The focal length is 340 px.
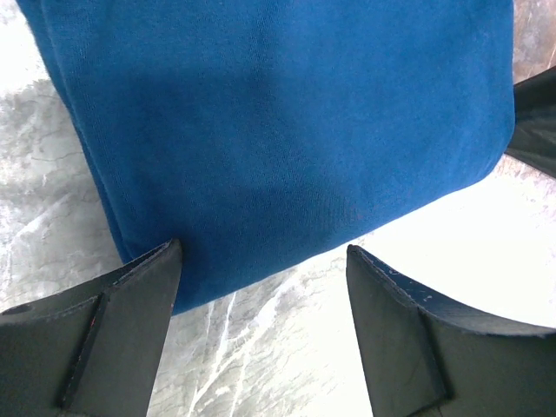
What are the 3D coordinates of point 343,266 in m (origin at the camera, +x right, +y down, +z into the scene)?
(0.047, 0.039, 0.239)

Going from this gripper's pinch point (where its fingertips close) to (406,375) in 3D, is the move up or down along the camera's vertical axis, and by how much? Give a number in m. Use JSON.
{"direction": "down", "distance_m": 0.022}

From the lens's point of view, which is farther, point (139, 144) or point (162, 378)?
point (162, 378)

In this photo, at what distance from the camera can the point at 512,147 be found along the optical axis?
0.23 metres

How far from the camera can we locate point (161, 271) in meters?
0.12

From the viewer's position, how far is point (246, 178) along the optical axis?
156mm

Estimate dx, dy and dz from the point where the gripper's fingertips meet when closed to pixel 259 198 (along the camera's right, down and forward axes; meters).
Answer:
(-0.002, -0.023, 0.011)

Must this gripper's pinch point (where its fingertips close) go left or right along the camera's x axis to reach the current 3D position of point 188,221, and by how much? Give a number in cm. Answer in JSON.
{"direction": "left", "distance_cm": 3.3}

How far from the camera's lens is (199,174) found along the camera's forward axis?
0.486ft

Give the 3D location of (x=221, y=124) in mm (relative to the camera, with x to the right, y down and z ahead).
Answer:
(-24, -37, 148)

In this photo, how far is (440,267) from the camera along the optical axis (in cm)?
30.8

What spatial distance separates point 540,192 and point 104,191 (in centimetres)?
45.0

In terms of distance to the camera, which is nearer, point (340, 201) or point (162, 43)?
point (162, 43)

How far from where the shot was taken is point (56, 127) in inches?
5.22

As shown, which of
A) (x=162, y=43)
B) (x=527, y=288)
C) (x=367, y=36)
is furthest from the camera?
(x=527, y=288)

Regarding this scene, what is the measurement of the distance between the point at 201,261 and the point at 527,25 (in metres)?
0.34

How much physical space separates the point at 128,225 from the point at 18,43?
0.250 feet

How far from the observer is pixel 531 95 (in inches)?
8.56

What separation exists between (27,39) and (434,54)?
0.19 metres

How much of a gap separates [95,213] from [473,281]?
1.166 feet

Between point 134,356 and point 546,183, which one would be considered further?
point 546,183

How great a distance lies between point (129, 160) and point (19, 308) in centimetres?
7.6

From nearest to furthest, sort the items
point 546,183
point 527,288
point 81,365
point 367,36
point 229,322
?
1. point 81,365
2. point 367,36
3. point 229,322
4. point 546,183
5. point 527,288

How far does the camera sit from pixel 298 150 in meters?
0.16

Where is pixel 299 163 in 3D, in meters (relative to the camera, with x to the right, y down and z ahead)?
(0.011, -0.023, 0.165)

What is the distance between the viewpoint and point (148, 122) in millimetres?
137

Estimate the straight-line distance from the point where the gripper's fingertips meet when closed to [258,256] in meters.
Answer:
0.02
